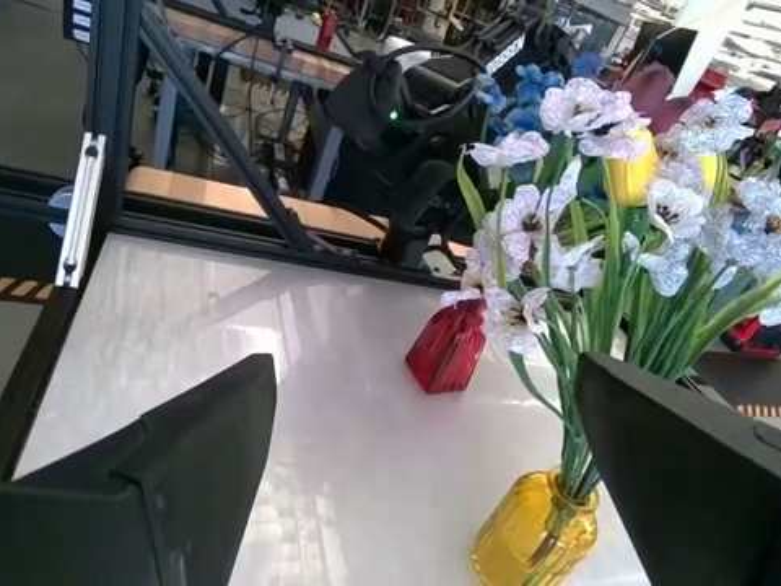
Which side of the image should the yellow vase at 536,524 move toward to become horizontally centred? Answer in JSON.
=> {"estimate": "left"}
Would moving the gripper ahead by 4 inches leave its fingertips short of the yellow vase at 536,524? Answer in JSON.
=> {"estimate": true}
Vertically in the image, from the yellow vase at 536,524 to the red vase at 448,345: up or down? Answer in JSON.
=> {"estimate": "up"}
